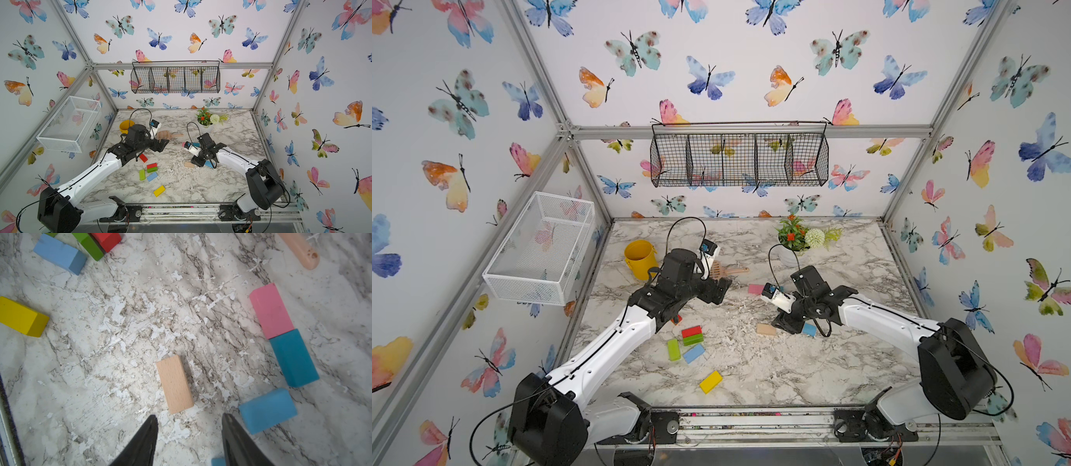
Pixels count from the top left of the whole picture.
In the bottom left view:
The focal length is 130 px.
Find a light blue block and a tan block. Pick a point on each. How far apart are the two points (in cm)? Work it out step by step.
Light blue block: pixel (267, 410), depth ≈ 14.8 cm
Tan block: pixel (174, 383), depth ≈ 15.3 cm
Difference across the image ≈ 11.0 cm
Depth difference = 15.3 − 14.8 = 0.5 cm
Straight-line distance = √(difference across the image² + depth difference²) = √(11.0² + 0.5²) = 11.0 cm
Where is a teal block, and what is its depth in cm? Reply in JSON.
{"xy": [293, 358], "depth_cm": 15.4}
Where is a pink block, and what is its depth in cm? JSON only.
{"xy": [270, 310], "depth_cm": 16.1}
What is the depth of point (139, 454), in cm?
6.7
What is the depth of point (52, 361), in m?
0.176
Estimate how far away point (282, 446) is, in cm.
15.7
